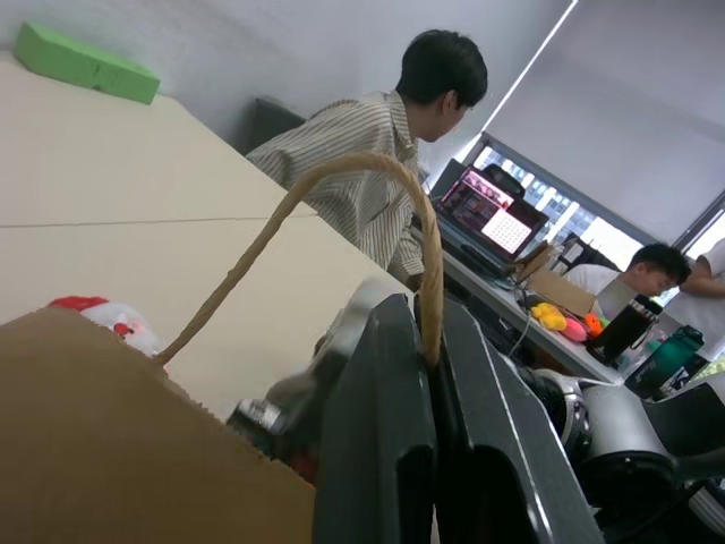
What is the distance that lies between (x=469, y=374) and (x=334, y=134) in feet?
2.97

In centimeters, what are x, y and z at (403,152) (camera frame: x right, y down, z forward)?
(9.3, -27.7, 104.3)

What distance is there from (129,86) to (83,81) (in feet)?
0.24

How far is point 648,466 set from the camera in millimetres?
252

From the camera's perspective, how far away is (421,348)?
0.230 feet

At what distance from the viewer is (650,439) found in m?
0.26

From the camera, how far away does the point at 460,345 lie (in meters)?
0.07

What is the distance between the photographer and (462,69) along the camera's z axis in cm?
99.0

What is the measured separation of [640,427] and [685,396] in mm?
50

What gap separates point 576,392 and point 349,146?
73.9 centimetres

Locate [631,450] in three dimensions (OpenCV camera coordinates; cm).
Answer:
(15.5, 10.4, 25.5)

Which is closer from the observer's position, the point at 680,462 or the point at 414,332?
the point at 414,332

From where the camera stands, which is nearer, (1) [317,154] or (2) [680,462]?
(2) [680,462]

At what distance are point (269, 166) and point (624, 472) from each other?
31.08 inches

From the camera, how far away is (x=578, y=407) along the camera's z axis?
27.9 cm

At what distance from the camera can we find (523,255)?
117.3 centimetres

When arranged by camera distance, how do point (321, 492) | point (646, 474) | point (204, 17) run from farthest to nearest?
point (204, 17)
point (646, 474)
point (321, 492)

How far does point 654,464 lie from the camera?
0.25 meters

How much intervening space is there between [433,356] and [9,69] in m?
0.65

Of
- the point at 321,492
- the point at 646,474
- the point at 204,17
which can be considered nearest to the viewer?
the point at 321,492

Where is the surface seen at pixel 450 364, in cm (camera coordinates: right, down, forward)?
(1.3, 1.4, 6.7)

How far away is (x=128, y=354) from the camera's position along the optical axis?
12.7 cm
